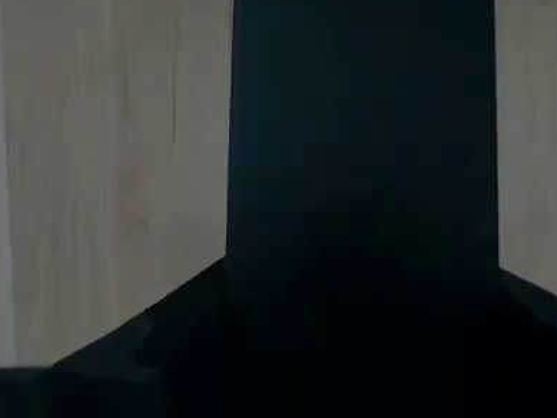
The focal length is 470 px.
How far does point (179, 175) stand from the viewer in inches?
7.01

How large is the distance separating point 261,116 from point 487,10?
0.157 feet

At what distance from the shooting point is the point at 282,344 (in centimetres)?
8.1

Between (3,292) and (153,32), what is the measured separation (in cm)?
11.6

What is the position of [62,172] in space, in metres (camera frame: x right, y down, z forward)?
(-0.083, -0.014, 0.183)

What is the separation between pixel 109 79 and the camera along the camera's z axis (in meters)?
0.181

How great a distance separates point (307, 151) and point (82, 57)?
0.136 meters

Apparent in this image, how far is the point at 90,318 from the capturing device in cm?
18.2

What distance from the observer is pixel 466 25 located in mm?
84

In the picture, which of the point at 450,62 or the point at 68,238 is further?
the point at 68,238

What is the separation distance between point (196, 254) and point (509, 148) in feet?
0.398

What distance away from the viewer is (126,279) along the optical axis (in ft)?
0.591

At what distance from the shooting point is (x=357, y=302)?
3.19 inches

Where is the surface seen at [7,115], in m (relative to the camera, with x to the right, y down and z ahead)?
(-0.105, -0.037, 0.186)

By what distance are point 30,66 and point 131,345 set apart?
159mm

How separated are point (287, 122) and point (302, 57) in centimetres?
1.2

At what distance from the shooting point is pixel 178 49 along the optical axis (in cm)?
17.8

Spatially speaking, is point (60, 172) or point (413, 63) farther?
point (60, 172)

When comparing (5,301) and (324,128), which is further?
(5,301)

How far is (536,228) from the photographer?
162mm

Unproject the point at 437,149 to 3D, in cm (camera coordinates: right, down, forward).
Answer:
(2.9, -1.1, 8.3)
